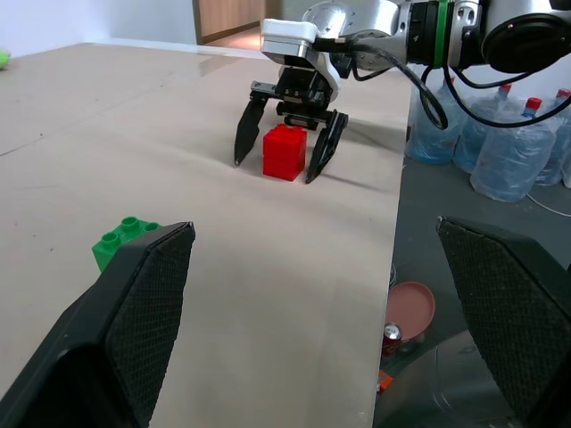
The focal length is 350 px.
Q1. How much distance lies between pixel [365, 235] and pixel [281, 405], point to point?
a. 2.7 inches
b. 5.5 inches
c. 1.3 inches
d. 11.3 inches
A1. b

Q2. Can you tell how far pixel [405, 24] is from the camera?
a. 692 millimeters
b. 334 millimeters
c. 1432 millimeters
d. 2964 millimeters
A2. b

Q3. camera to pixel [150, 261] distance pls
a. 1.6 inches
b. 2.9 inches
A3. b

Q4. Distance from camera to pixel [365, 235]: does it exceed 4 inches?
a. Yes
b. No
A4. a

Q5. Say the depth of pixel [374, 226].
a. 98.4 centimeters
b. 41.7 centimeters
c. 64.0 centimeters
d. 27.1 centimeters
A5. d

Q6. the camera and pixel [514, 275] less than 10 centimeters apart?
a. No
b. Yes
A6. b

